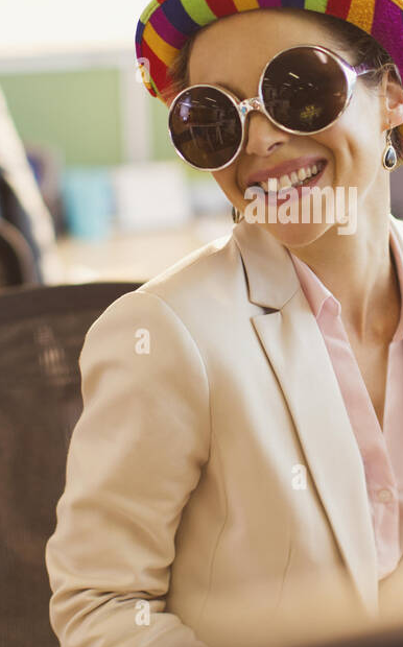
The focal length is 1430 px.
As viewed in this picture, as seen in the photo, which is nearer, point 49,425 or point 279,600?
point 279,600

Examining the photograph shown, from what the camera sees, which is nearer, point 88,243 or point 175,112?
point 175,112

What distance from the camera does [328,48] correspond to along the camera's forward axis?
78cm

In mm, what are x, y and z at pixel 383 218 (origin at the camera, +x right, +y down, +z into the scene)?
(116, -67, 904)

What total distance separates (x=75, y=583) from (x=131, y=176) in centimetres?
221

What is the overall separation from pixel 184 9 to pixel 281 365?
0.21 metres

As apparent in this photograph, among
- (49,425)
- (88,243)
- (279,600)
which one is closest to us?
(279,600)

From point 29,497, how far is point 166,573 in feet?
1.46

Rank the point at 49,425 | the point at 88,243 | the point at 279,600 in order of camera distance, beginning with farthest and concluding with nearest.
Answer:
the point at 88,243 → the point at 49,425 → the point at 279,600

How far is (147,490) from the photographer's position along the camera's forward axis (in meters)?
0.82

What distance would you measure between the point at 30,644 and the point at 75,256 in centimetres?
157

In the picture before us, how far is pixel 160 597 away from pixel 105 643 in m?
0.05

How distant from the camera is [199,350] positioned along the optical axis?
0.82 m

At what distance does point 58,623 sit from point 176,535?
9 centimetres

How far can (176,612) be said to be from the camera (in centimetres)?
84

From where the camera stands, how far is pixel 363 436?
0.88m

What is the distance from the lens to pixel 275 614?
1.14 feet

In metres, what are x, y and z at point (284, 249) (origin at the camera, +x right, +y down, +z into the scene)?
(0.05, -0.05, 0.88)

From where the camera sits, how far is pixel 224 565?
2.74 feet

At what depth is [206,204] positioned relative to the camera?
3051mm

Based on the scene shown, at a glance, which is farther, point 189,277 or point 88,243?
point 88,243

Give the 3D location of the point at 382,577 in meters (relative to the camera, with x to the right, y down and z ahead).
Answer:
(0.11, 0.15, 0.86)

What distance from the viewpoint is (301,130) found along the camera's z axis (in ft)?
2.50
